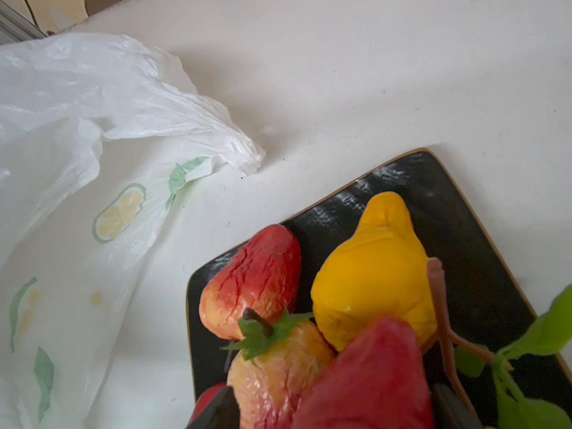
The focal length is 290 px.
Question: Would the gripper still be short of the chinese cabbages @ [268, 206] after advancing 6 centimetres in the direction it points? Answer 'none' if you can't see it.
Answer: none

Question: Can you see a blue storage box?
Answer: no

